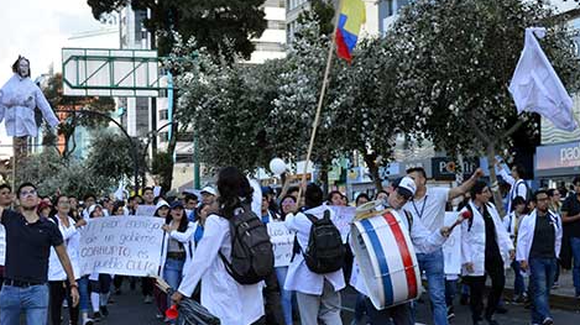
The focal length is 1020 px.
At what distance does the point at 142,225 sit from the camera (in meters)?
12.1

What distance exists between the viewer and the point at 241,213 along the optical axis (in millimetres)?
7495

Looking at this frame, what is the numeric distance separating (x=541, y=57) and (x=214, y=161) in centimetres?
2251

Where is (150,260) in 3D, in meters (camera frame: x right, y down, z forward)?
(-1.63, 1.14, 11.89)

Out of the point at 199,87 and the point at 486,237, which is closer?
the point at 486,237

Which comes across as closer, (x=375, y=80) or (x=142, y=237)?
(x=142, y=237)

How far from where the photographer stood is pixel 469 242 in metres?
12.4

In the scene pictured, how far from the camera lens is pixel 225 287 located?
7.55 metres

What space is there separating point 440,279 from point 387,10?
42.1 m

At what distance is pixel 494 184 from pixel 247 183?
39.0 ft

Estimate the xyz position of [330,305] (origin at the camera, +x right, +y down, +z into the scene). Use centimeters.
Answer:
(39, 137, 977)

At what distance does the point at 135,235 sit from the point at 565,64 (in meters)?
10.6

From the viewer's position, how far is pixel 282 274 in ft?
44.0

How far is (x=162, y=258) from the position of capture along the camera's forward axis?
44.5ft

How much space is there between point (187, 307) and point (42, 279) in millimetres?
1640

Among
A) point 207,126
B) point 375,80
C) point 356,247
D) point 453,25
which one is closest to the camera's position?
point 356,247

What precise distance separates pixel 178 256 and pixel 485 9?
7.65 metres

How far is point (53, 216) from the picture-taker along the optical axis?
13.0 metres

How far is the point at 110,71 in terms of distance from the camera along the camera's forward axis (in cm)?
3755

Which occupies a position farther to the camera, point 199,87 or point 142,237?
point 199,87

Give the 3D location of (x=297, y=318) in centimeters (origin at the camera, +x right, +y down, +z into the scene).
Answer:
(10, 215, 1413)

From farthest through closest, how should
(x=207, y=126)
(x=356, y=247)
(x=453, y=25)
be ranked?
(x=207, y=126) > (x=453, y=25) > (x=356, y=247)

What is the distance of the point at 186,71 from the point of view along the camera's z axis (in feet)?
119
